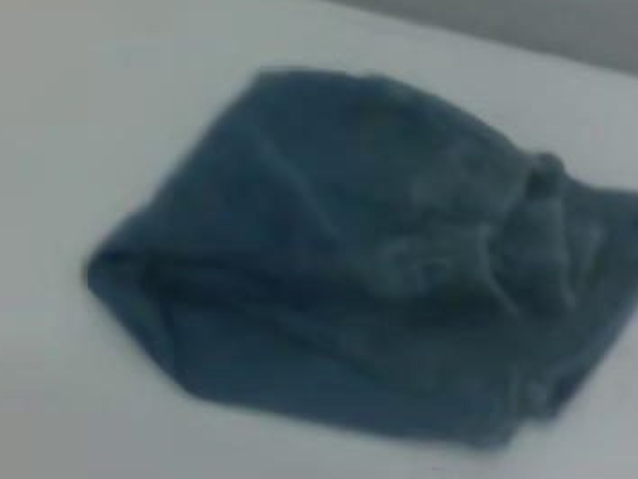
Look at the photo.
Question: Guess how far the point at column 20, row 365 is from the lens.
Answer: Approx. 0.58 meters.

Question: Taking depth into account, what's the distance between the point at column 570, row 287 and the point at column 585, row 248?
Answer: Approx. 0.03 meters.

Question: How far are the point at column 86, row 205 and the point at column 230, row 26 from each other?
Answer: Approx. 0.22 meters.

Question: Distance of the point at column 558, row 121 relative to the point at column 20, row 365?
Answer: Approx. 0.41 meters.

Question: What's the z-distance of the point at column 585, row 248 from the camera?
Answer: Approx. 0.65 meters.

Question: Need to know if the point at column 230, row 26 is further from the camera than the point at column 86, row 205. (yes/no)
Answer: Yes.

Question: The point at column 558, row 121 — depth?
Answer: Approx. 0.77 meters.

